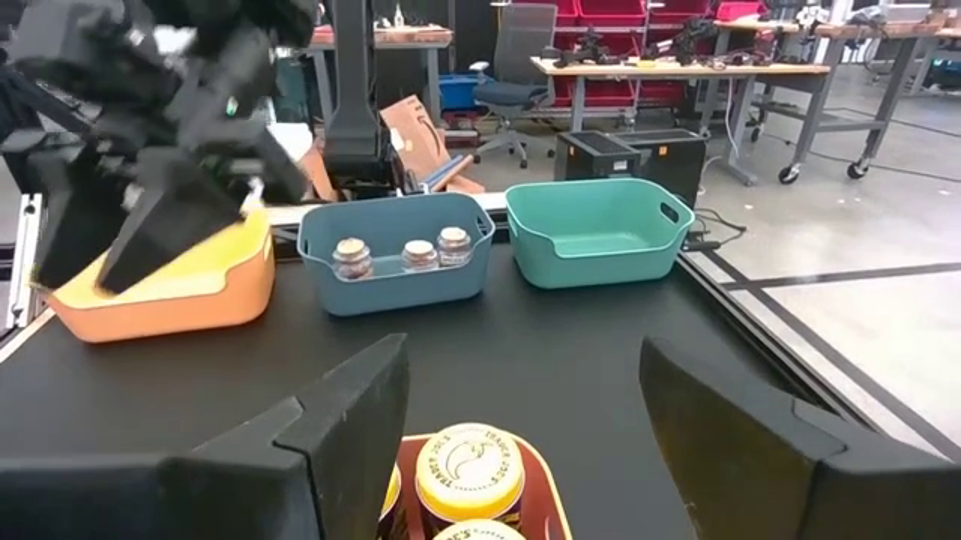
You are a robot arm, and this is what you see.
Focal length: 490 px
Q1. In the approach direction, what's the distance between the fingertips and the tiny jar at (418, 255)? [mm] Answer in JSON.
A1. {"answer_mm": 391}

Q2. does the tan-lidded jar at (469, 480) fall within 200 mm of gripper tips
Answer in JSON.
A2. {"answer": true}

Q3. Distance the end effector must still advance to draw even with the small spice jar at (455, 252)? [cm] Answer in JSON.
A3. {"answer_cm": 41.9}

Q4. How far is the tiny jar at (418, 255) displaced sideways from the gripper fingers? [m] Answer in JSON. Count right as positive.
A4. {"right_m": -0.079}

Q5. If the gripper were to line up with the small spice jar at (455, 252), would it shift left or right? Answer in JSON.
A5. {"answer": "left"}

